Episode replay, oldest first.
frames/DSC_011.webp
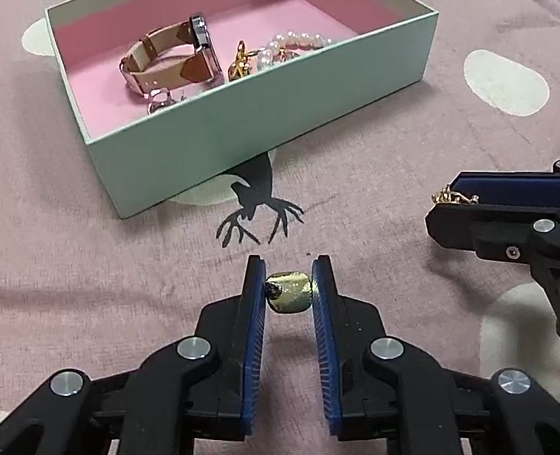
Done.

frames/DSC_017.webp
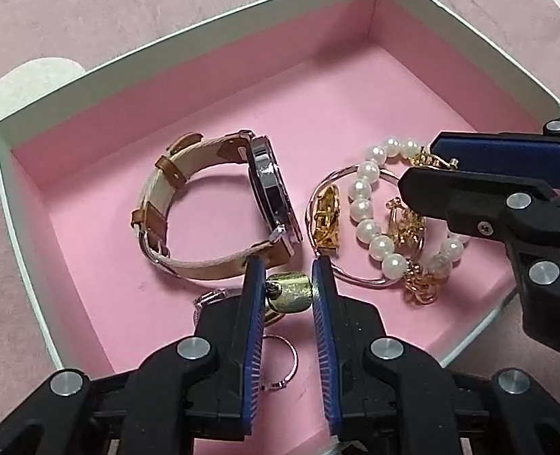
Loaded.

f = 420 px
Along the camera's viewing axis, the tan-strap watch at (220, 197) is 6.7 inches out.
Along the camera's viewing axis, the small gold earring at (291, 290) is 4.9 inches out.
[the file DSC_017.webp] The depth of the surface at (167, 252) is 6.2 inches.
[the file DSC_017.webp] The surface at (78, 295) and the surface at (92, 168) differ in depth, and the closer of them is the surface at (78, 295).
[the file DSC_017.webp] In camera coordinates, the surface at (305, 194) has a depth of 6.8 inches.
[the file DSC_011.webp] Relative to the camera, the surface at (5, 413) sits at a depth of 4.4 inches.
